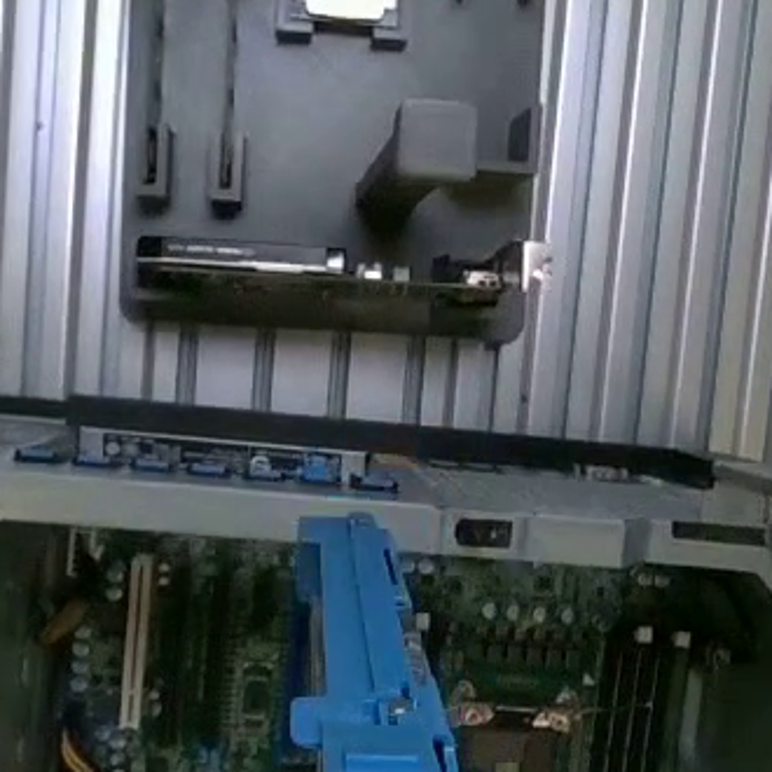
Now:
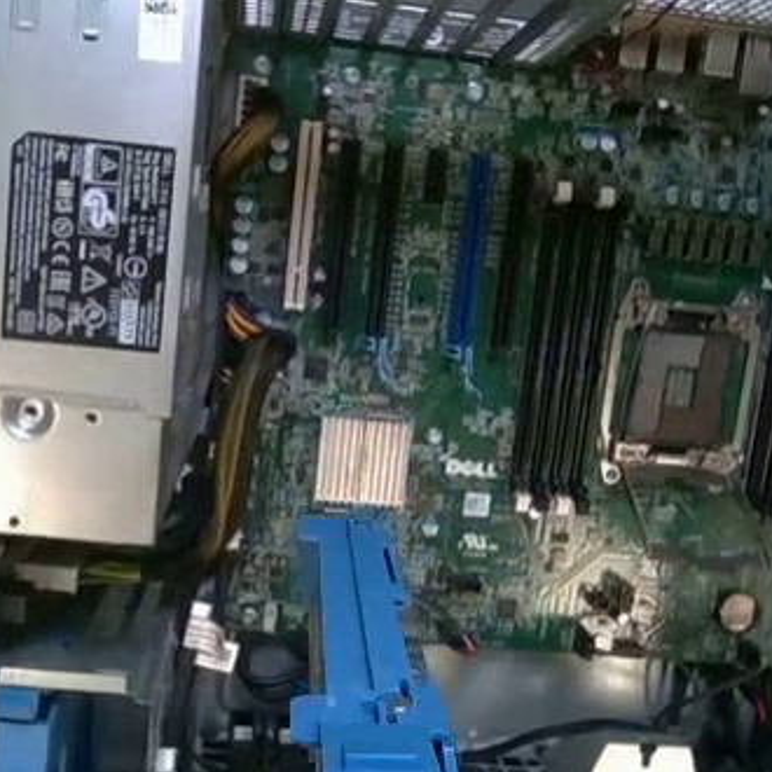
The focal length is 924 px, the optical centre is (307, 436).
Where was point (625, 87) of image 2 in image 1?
hidden
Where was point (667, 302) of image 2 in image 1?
[492, 703]
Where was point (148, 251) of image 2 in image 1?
out of view
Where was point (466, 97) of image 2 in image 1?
hidden
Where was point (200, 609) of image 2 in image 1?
out of view
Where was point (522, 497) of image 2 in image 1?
out of view
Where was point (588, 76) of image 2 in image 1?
hidden
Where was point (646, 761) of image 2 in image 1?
out of view
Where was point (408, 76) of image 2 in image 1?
hidden
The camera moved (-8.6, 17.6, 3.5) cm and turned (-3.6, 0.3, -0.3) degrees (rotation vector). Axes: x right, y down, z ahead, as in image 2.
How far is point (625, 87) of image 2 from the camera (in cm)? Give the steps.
In image 1: hidden, so can't triangulate
Depth by eye ≈ 44.1 cm
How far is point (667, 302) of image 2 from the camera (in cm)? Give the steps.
In image 1: (492, 703)
Lens distortion: small
Corrected for the turn = (492, 703) rotated by (3.6, -0.3, 0.3) degrees = (483, 642)
Disparity in y = 642 - 302 = 340 px
Pixels from centre = 642 - 436 = 206 px
Depth = (focal length × move down - pixels from centre × move ahead) / disparity = (924 × 17.6 - 206 × 3.5) / 340 = (16262.4 - 721) / 340 = 15541.4 / 340 = 45.7 cm
